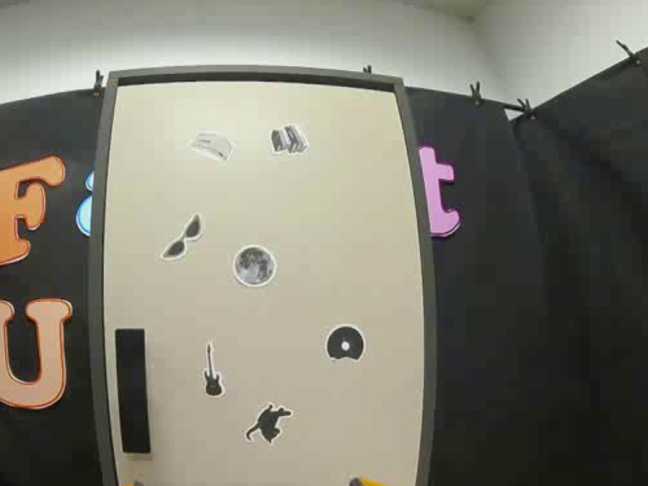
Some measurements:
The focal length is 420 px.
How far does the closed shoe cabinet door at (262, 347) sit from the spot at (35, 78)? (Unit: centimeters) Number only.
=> 138.0
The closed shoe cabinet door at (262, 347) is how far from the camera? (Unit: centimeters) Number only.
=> 41.7
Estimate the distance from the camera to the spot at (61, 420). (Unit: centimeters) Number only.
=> 78.5
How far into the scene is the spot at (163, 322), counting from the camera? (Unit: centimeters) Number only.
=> 39.9
